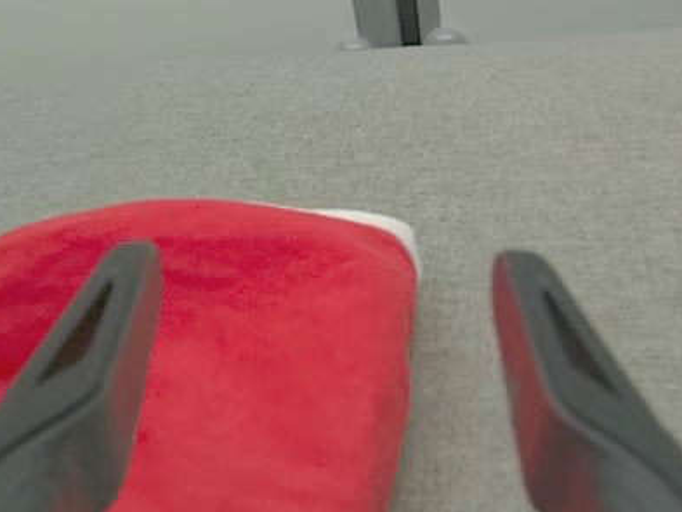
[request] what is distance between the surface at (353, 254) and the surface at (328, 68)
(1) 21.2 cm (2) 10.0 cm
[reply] 1
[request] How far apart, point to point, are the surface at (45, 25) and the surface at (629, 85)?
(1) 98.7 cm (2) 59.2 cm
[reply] 2
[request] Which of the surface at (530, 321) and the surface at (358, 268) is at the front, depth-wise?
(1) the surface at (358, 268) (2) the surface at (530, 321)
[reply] 2
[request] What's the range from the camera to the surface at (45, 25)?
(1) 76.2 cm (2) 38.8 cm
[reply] 1
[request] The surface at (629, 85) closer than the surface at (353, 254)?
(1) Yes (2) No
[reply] 2
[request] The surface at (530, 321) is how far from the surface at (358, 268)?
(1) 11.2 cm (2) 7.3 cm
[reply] 1
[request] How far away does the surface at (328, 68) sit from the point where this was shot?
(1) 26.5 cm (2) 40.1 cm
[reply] 2
